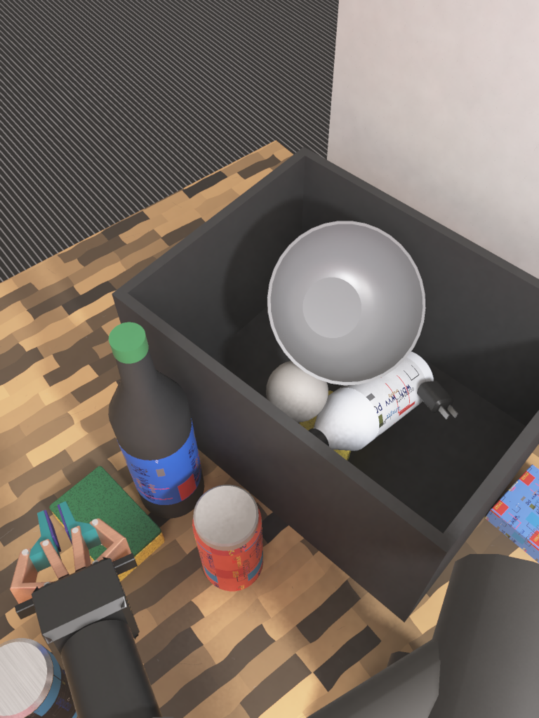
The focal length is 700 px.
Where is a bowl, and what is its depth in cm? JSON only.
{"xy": [346, 303], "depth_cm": 76.9}
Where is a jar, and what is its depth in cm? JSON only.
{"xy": [229, 537], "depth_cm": 64.0}
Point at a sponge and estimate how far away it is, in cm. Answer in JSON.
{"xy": [113, 511], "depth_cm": 76.6}
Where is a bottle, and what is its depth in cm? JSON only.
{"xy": [370, 406], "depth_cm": 74.5}
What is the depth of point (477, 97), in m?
0.951
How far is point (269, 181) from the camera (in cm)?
79.3
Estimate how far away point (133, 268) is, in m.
1.012
